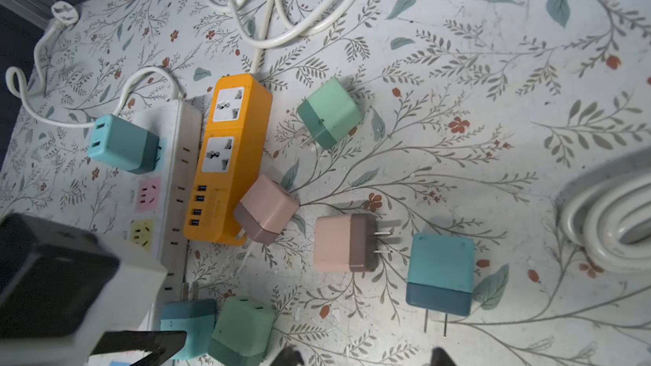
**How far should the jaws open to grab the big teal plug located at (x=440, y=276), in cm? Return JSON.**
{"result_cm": 4.0}

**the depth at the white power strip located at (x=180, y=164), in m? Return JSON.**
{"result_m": 0.286}

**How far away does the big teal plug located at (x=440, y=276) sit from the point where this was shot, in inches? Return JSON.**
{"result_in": 6.8}

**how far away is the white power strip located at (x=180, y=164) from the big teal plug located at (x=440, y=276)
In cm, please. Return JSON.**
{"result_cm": 28.6}

